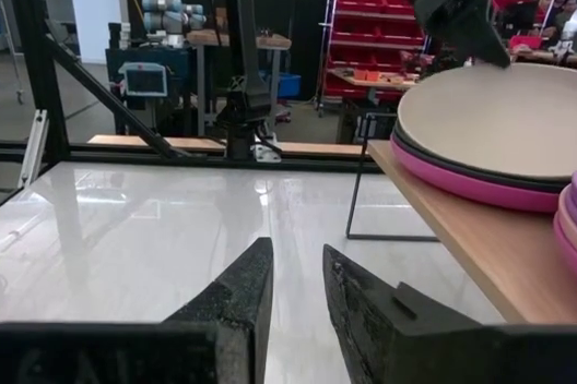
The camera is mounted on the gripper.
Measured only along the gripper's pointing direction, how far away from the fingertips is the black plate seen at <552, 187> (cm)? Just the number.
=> 14.9
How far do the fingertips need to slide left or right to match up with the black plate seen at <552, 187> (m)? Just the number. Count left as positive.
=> -0.207
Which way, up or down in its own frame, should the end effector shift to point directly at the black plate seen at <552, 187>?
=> down
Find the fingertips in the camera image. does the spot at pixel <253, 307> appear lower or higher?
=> lower
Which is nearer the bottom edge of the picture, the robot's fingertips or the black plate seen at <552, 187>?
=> the robot's fingertips
